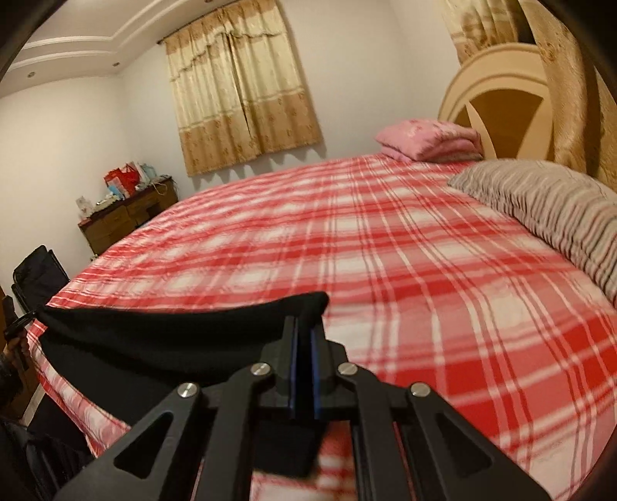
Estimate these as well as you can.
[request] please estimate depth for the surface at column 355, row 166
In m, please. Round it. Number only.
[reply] 1.05
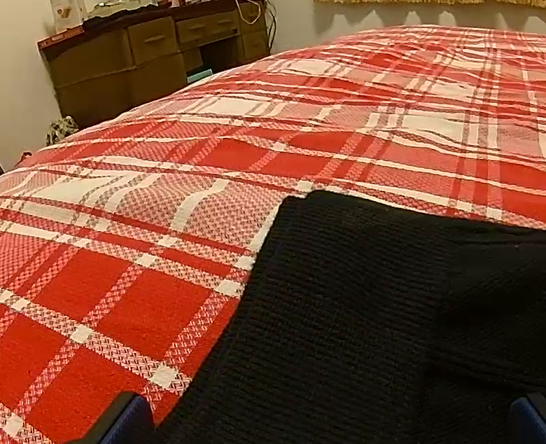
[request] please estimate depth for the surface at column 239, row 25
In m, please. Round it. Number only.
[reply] 2.09
